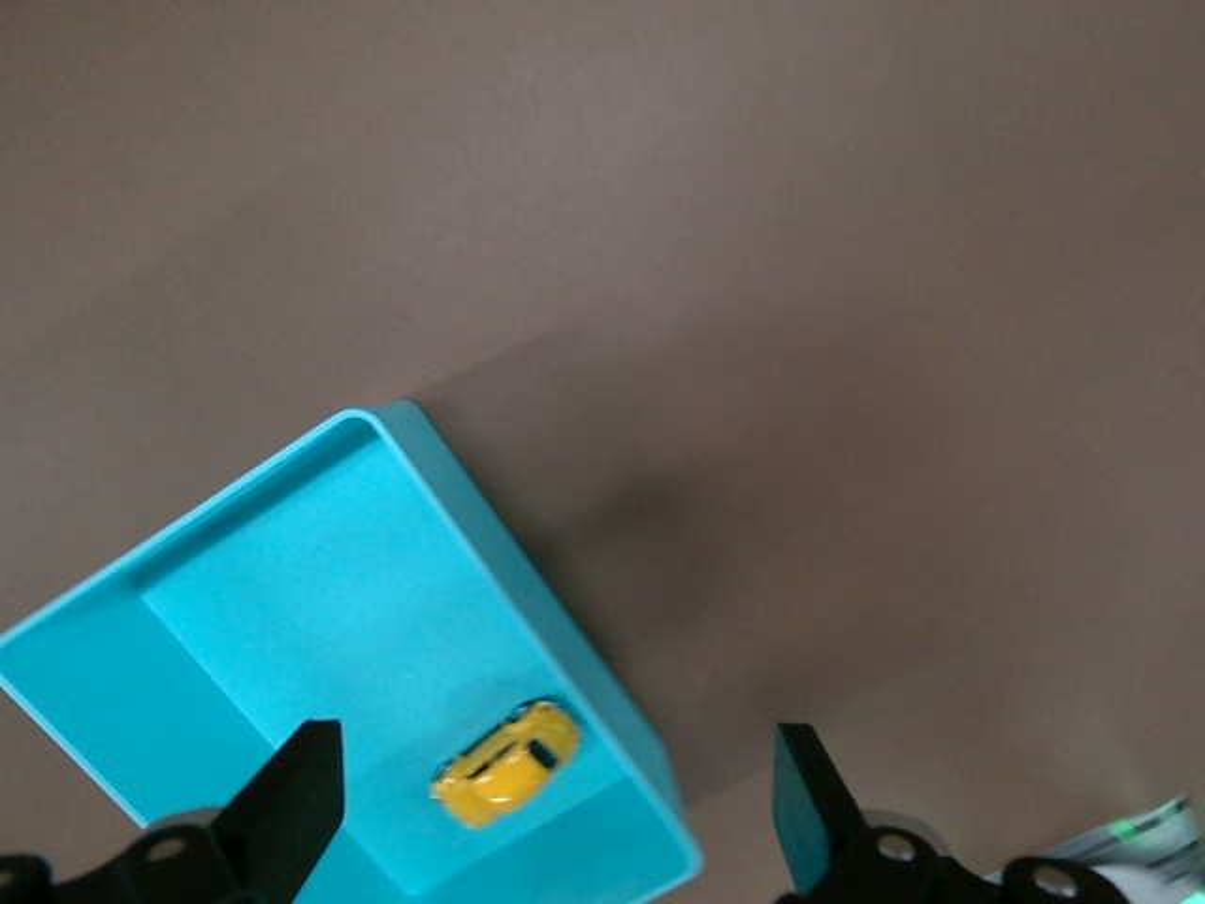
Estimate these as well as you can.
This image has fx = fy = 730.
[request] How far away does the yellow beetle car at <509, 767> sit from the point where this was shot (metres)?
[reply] roughly 0.451 metres
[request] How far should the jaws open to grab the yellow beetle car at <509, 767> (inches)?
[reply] roughly 1.9 inches
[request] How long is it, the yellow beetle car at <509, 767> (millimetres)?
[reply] roughly 98 millimetres
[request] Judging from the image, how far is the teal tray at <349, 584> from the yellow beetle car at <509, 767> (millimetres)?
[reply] roughly 153 millimetres
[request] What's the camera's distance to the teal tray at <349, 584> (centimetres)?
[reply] roughly 46.4 centimetres
